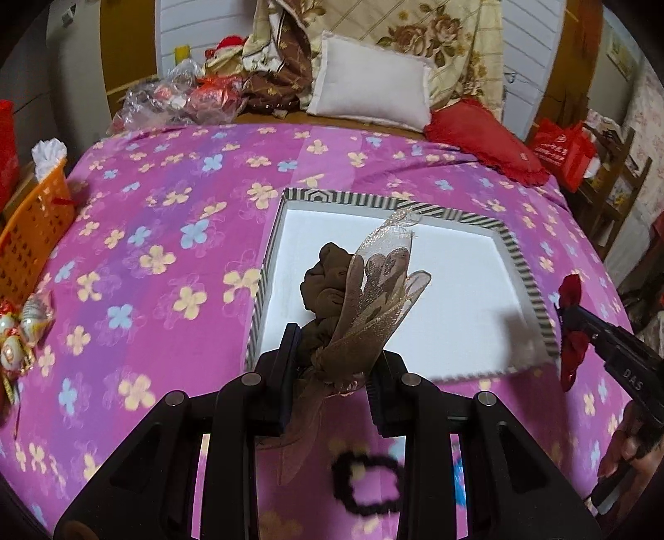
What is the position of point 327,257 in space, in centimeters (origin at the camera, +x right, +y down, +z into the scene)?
(-0.3, -0.7, 14.9)

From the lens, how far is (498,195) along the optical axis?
469 millimetres

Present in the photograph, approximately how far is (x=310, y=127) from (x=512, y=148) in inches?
22.86

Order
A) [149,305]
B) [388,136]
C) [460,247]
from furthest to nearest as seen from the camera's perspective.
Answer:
[388,136], [460,247], [149,305]

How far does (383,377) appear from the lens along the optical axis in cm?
8.1

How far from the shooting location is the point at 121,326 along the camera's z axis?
0.203 m

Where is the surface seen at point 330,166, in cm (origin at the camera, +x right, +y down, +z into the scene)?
(-0.2, -17.8, 41.5)

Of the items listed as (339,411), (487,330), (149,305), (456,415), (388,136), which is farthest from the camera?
(388,136)

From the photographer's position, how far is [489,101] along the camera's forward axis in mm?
701

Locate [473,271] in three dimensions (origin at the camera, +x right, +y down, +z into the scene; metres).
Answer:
(0.188, 0.002, 0.304)

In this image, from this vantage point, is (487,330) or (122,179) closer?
(487,330)

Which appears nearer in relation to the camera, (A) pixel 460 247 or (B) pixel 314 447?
(B) pixel 314 447

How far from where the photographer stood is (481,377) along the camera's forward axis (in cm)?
21.6

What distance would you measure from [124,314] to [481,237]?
49.6cm

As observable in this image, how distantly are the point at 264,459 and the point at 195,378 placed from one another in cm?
9.2

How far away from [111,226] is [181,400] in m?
0.391

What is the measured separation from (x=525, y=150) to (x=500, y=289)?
607 millimetres

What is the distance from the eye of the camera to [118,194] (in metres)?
0.332

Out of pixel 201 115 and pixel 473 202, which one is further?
pixel 201 115

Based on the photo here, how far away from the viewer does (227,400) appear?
64 mm

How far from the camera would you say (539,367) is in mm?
223

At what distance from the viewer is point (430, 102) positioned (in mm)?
775

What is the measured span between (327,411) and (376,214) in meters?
0.250
